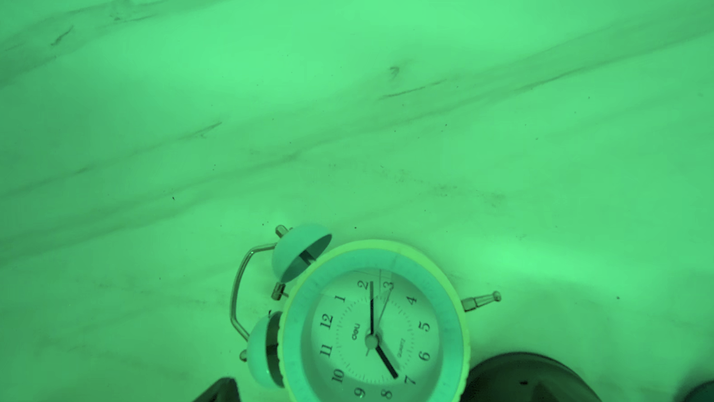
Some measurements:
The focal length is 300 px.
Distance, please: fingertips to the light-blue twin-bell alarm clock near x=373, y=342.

0.030 meters, roughly.

